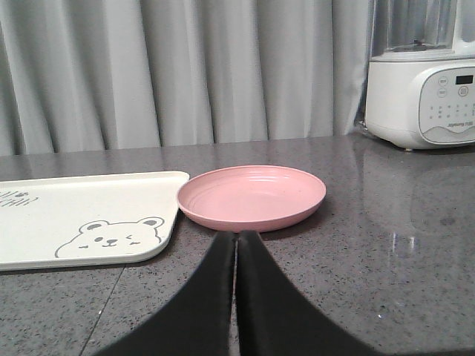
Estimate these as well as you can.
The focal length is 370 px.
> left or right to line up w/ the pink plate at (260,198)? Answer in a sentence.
The pink plate at (260,198) lies to the gripper's right.
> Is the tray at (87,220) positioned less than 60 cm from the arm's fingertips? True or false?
true
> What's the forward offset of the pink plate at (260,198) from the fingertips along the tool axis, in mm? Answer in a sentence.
The approach-axis offset between the TCP and the pink plate at (260,198) is 357 mm.
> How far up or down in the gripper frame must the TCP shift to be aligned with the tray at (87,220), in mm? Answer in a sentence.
The up/down offset of the tray at (87,220) from the tool axis, in the gripper frame, is 166 mm down.
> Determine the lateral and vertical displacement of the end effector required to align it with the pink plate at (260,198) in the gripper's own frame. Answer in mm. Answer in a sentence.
In the tool frame, pointing the fingers straight at the pink plate at (260,198) calls for a shift of 37 mm right and 152 mm down.
